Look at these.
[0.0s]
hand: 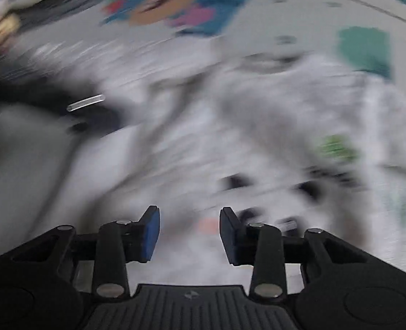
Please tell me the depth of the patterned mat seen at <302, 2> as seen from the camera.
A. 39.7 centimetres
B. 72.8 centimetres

A

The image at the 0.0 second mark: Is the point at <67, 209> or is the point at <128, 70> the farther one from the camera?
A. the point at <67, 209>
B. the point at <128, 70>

B

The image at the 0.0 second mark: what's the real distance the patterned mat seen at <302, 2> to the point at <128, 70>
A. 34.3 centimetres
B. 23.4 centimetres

A

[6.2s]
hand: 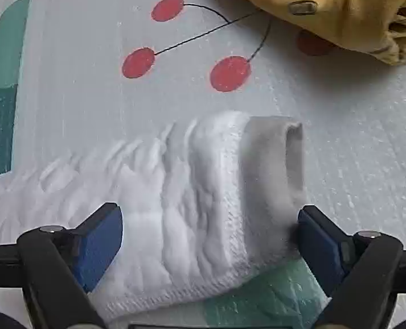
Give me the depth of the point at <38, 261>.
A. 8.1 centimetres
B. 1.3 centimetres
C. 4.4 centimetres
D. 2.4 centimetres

A

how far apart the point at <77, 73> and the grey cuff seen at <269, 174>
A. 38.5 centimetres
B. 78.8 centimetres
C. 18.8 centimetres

C

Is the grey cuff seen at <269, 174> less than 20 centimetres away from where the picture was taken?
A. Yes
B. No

A

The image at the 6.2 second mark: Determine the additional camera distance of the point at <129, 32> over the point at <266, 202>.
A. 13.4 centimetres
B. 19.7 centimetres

A

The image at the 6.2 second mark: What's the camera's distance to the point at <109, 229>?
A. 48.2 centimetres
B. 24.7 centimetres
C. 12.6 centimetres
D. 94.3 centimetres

C

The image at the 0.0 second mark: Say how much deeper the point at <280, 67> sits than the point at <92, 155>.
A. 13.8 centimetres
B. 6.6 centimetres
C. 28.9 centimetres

B

